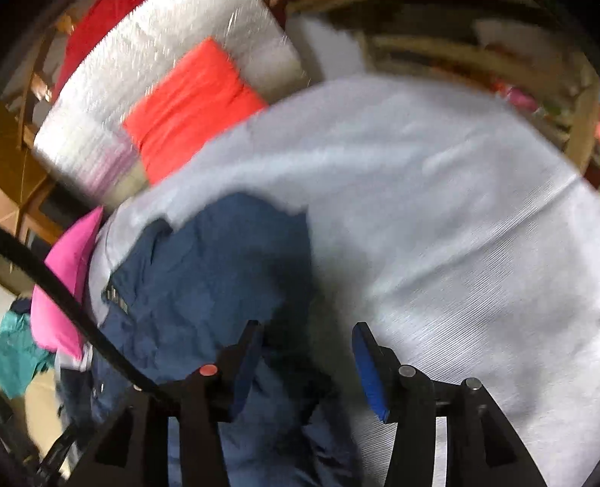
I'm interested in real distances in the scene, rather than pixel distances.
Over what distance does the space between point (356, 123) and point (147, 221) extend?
1.523ft

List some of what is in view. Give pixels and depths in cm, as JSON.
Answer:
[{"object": "grey cover", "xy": [453, 225], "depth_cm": 15.4}, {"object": "jacket", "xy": [210, 286], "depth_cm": 19.6}]

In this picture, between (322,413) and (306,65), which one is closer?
(322,413)

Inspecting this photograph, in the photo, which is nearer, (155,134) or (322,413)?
(322,413)

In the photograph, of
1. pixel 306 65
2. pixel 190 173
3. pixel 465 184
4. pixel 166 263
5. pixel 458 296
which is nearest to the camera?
pixel 458 296

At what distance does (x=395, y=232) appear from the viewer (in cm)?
17.5

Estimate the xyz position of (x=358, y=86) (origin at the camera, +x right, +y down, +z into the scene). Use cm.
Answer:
(10.9, -30.5, 36.5)

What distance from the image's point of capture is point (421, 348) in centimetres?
12.2

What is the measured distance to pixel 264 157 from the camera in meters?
0.306

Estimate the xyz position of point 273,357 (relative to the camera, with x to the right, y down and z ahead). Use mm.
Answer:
(-15, 64, 119)

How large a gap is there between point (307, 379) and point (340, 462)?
58mm

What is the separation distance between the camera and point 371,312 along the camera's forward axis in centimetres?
15.2

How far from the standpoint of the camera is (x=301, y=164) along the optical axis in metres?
0.270

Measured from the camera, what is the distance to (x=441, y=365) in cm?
10.9

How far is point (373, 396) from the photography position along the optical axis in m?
0.071

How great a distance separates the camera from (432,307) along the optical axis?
133 mm

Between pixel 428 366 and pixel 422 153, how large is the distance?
199mm

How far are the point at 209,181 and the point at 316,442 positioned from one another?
37.4cm
